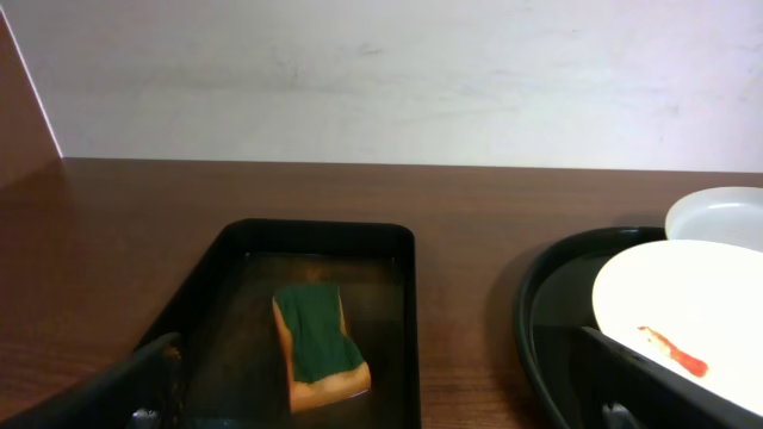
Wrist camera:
From the tips of the fingers, how far forward along the approach axis is the smeared plate near (680, 286)? 0.215 meters
The smeared plate near (680, 286) sideways from the fingers: how far? right 0.270 meters
